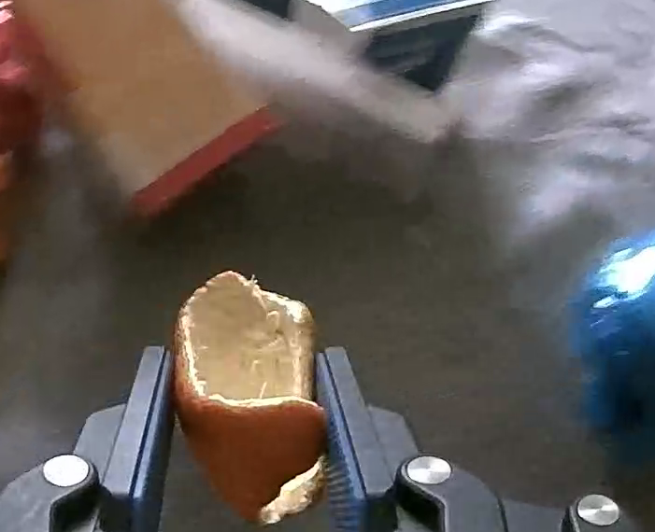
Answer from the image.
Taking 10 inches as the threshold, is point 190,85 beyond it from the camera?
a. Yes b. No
b. No

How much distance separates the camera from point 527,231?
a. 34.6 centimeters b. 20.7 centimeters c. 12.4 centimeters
b. 20.7 centimeters

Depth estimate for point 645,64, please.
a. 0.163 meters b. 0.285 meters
b. 0.285 meters

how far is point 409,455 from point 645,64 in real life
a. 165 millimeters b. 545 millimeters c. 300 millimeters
c. 300 millimeters

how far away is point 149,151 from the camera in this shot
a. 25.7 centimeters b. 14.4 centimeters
b. 14.4 centimeters

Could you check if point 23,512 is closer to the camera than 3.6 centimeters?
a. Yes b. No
b. No

